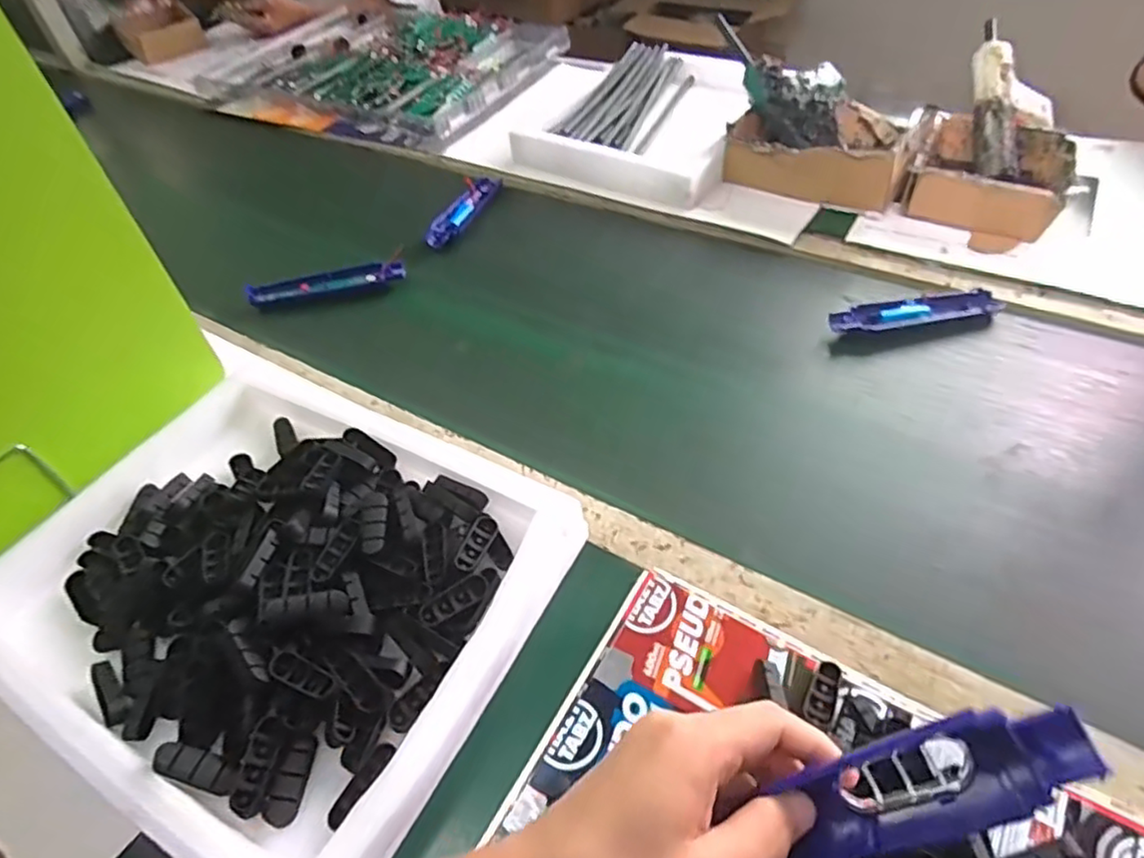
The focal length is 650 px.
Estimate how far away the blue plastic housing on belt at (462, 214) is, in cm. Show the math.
Opposite edges: (489, 178), (431, 249)
Physical size ≈ 11.8 cm
Size in pixels = √((489 - 431)² + (249 - 178)²) = 92 px
Depth = focal length · physical size / size in pixels = 650 · 11.8 / 92 = 83.4 cm
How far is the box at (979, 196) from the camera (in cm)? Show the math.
Opposite edges: (919, 167), (1067, 199)
Physical size ≈ 17.7 cm
Size in pixels = √((1067 - 919)² + (199 - 167)²) = 151 px
Depth = focal length · physical size / size in pixels = 650 · 17.7 / 151 = 76.2 cm
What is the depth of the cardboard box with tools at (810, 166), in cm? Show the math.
Opposite edges: (727, 133), (909, 162)
Physical size ≈ 23.4 cm
Size in pixels = √((909 - 727)² + (162 - 133)²) = 184 px
Depth = focal length · physical size / size in pixels = 650 · 23.4 / 184 = 82.7 cm
